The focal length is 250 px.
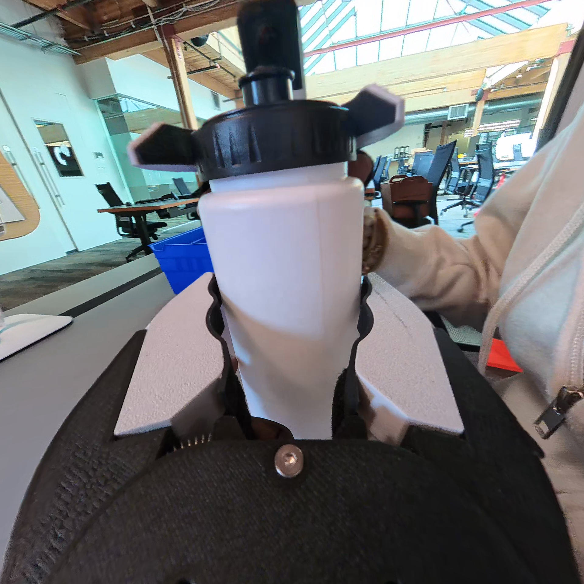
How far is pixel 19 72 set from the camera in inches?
137.17

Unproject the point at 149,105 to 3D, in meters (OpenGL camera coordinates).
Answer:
(-2.849, 3.744, -4.909)

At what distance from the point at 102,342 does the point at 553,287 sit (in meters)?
0.48

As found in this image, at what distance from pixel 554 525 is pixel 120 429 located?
0.295 feet

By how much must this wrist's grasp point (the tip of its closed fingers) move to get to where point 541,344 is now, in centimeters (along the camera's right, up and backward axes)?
(16.6, -4.4, -1.8)

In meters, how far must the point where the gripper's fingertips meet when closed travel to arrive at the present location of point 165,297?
0.41

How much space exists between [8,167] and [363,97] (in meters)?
0.57

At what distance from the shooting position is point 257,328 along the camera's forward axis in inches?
4.06

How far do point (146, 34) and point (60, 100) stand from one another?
1.75m

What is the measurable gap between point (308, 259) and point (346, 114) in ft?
0.16

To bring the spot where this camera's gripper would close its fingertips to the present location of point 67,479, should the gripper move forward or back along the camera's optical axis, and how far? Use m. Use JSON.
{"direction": "back", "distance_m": 0.093}

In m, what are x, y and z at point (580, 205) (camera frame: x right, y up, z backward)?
(0.186, 0.056, -0.158)

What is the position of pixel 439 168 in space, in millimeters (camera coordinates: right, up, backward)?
(1139, 960, -1898)

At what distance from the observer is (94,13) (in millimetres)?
3711

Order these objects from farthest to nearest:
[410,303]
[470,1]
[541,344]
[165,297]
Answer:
[470,1]
[165,297]
[541,344]
[410,303]

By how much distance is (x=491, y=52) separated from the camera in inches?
192.08

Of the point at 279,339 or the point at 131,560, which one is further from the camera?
the point at 279,339

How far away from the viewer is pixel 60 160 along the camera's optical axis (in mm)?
3978

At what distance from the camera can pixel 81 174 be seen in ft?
14.08

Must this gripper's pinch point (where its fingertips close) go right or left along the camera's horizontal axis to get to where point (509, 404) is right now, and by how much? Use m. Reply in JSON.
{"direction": "right", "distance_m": 0.174}

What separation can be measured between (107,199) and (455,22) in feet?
22.57

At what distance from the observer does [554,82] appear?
4.60 m

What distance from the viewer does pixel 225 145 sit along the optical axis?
0.250ft

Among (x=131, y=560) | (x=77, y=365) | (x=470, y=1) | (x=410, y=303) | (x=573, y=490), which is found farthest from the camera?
(x=470, y=1)

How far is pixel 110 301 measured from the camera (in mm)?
484

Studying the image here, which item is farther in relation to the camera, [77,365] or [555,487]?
[77,365]

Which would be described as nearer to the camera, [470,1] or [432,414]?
[432,414]
